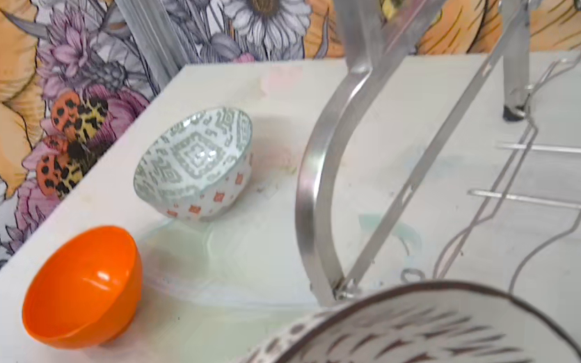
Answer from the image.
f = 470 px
From the camera, how far is the point at 269,167? Roughly is fine. 47 centimetres
how much deeper in the frame is the point at 158,181 than the point at 459,215
Roughly is fine. 9 centimetres
How far apart, point to point, are the point at 158,181 and the point at 465,312? Roughly is fine. 37 centimetres
Please tell me whether the point at 92,326 or the point at 56,312 is farther from the camera. the point at 56,312
Quick one: depth of the point at 486,165? Roughly is fine. 39 centimetres
Distance of the point at 465,312 from camera < 9 centimetres? no
